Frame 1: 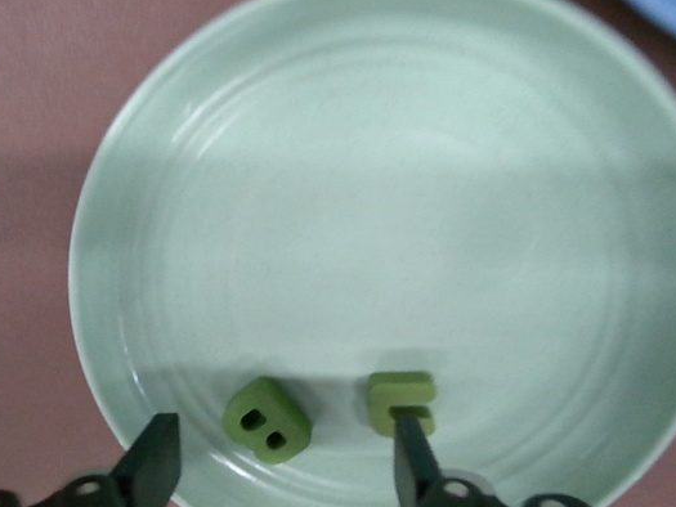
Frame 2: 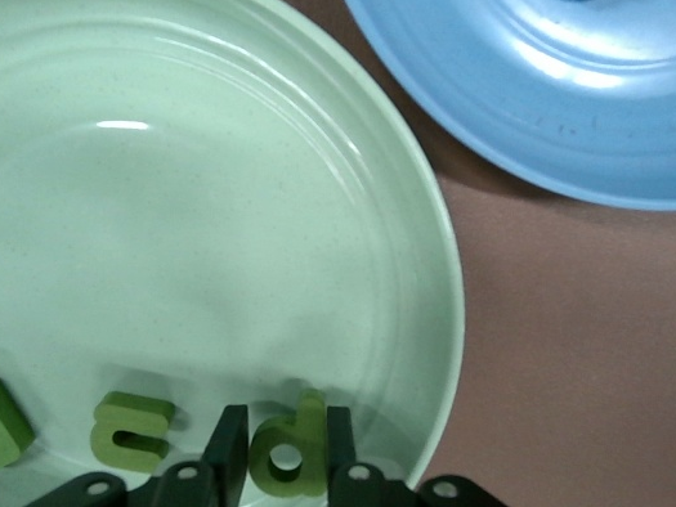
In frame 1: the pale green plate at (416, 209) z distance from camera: 0.166 m
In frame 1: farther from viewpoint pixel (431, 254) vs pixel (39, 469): pixel (39, 469)
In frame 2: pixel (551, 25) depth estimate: 0.144 m
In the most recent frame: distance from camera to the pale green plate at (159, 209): 0.148 m
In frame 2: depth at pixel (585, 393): 0.173 m
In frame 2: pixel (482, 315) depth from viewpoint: 0.165 m
